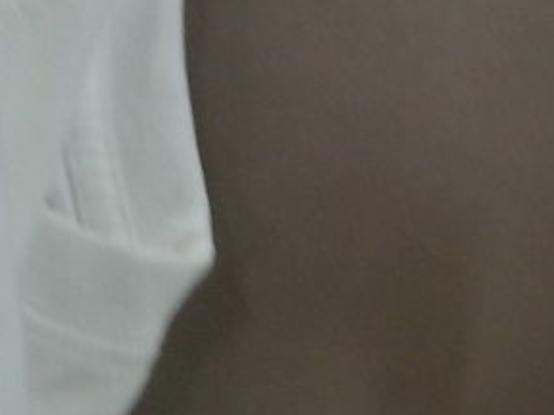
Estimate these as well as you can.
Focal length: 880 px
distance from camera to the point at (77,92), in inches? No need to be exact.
7 inches
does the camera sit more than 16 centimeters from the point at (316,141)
yes
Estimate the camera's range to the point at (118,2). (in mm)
193 millimeters
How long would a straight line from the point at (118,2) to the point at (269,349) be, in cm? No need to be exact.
8 centimeters
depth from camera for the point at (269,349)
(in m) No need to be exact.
0.20 meters
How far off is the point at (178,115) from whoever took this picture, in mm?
196 millimeters
